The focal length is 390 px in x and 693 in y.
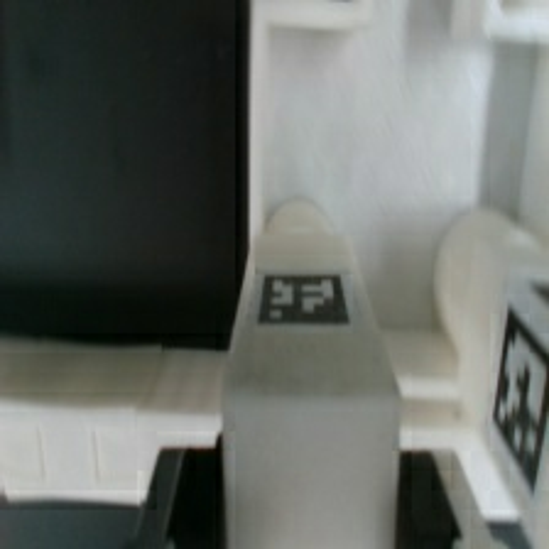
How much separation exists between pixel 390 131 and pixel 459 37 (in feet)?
0.095

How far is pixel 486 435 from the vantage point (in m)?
0.121

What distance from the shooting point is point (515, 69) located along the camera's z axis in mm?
140

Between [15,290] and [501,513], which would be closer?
[501,513]

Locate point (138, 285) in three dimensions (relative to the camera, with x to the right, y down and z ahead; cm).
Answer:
(-5.7, 0.4, 15.9)

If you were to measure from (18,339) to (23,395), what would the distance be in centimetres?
3.3

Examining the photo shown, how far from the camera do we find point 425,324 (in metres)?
0.158

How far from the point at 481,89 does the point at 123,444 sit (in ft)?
0.482

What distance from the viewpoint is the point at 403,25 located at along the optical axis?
0.454 ft

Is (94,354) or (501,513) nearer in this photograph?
(501,513)

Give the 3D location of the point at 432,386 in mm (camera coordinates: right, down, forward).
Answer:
(56, 24, 141)

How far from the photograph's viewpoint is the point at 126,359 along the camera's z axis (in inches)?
6.17

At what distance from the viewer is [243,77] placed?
14.4cm

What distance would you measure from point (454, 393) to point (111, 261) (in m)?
0.134

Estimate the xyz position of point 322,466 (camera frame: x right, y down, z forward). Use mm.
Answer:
(8, 19, 68)

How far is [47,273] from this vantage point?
15.9 centimetres

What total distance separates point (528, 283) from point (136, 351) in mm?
139

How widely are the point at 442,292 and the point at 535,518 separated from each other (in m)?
0.062

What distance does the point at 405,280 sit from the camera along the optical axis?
155 millimetres

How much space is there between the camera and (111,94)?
0.481 ft

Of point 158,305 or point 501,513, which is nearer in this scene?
point 501,513
